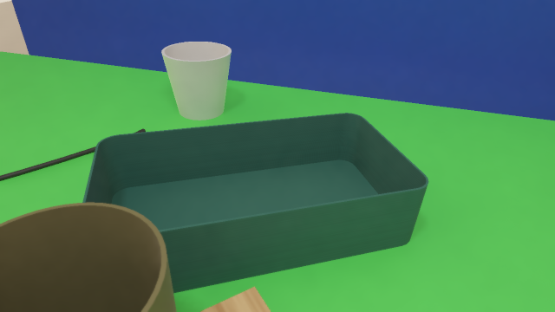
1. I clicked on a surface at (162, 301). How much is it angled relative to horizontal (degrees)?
90
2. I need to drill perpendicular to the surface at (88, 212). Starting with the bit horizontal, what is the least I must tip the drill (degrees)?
0
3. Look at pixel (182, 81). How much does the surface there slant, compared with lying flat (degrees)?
81
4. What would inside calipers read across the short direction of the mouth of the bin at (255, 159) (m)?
0.120
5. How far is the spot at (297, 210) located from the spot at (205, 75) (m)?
0.237
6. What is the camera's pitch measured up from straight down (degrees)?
58
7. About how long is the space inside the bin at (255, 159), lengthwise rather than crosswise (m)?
0.228
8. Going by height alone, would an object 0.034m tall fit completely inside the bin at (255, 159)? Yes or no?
yes
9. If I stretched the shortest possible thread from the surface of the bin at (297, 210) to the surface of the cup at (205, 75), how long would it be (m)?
0.111
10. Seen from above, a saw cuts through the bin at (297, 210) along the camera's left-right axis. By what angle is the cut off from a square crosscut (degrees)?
72
